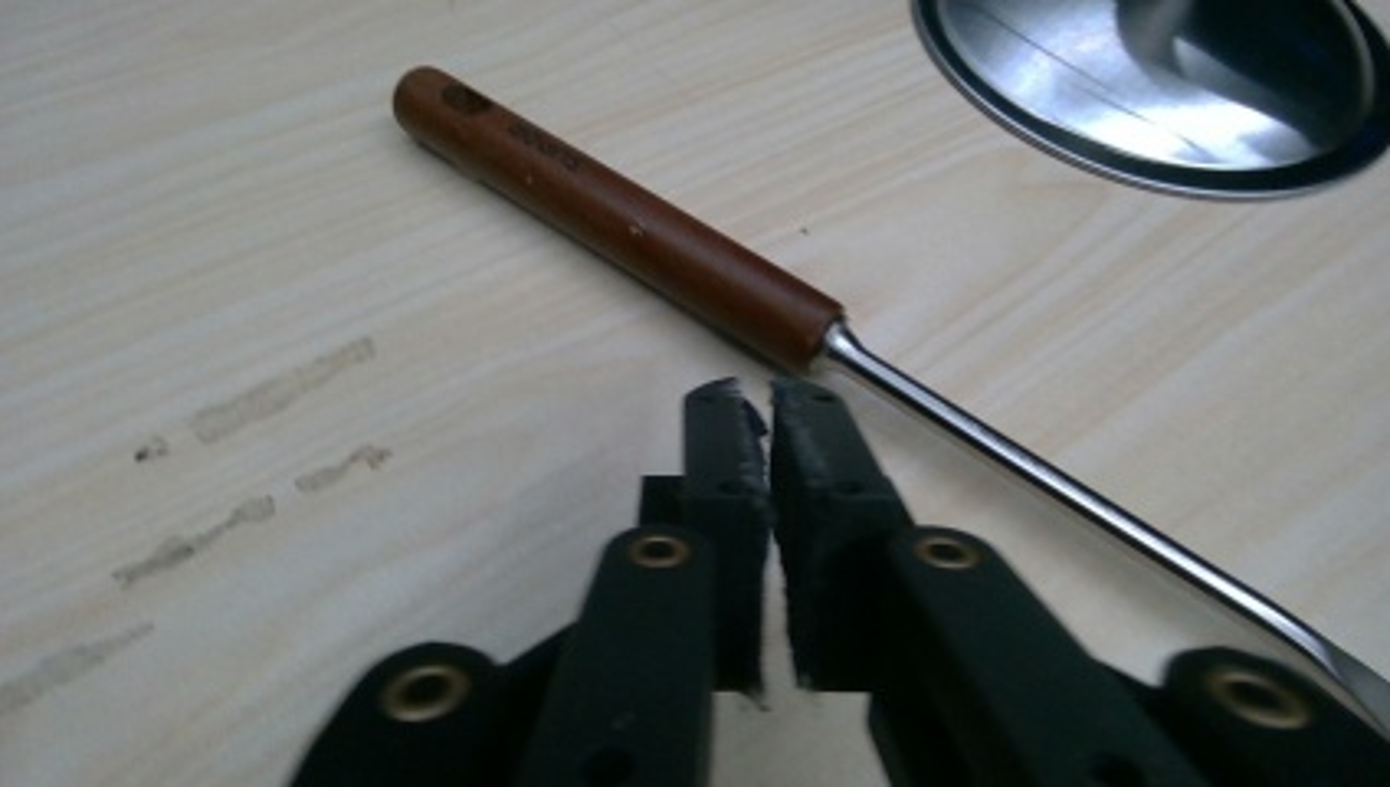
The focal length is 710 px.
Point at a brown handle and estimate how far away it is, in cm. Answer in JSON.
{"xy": [739, 293], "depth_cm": 15.2}
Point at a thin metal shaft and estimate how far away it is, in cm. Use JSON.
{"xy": [870, 368], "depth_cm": 14.9}
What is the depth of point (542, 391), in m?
0.15
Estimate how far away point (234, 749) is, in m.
0.12
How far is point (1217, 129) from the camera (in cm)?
20.0
